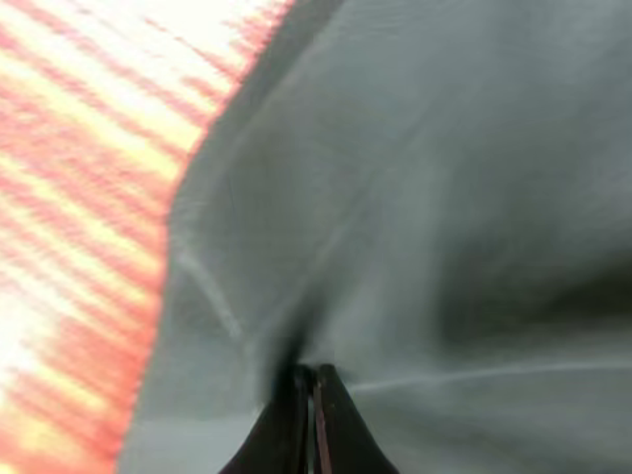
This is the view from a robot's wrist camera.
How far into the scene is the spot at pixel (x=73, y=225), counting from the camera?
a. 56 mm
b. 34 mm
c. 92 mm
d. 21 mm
c. 92 mm

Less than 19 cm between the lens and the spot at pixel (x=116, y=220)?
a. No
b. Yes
b. Yes

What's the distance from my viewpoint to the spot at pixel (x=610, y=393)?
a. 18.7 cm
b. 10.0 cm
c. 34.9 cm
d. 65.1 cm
b. 10.0 cm

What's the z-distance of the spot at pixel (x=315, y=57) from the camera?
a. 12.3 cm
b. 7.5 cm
b. 7.5 cm

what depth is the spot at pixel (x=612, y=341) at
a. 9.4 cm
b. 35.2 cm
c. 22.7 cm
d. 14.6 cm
a. 9.4 cm

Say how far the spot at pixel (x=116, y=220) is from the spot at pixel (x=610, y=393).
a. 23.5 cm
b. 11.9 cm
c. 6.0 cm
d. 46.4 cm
b. 11.9 cm

